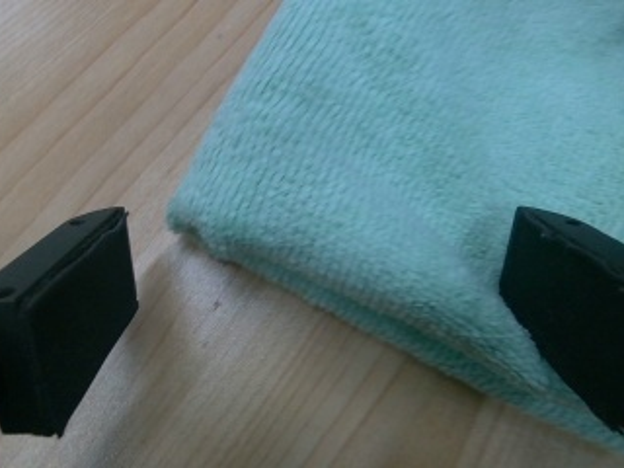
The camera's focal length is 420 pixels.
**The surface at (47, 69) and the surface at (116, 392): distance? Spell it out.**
Four inches.

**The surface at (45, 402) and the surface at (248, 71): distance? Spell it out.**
Three inches.

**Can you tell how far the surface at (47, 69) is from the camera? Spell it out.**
Five inches.

